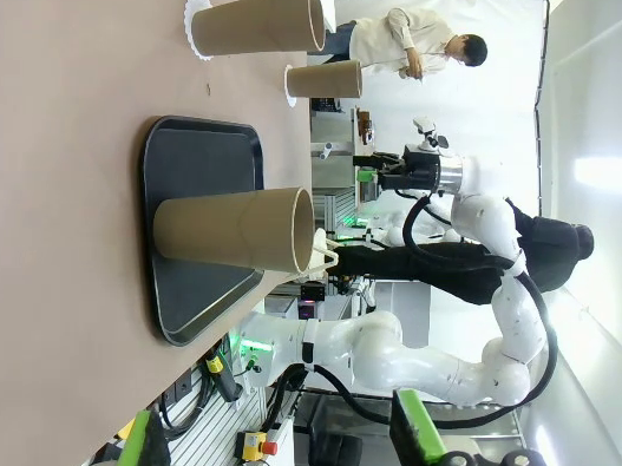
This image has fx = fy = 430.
From this vantage point, how far off is the spot at (590, 26) (feet)? Use a full sentence.
The estimated depth of the spot at (590, 26) from the camera is 8.5 feet.

For the log: distance between the spot at (601, 291) and the spot at (596, 458) (feet)? Use a full sentence.
Taking depth into account, the spot at (601, 291) and the spot at (596, 458) are 3.9 feet apart.

what depth is the spot at (301, 170) at
In feet, please. Use a full sentence.
The distance from the camera to the spot at (301, 170) is 3.8 feet.

Now determine: the spot at (567, 215) or the spot at (596, 458), which is farther from the camera? Use a full sentence.
Of the pair the spot at (567, 215) and the spot at (596, 458), the one farther out is the spot at (567, 215).

distance from camera to the spot at (560, 310) (feet)? Use a full sentence.
Measured from the camera, the spot at (560, 310) is 10.3 feet away.

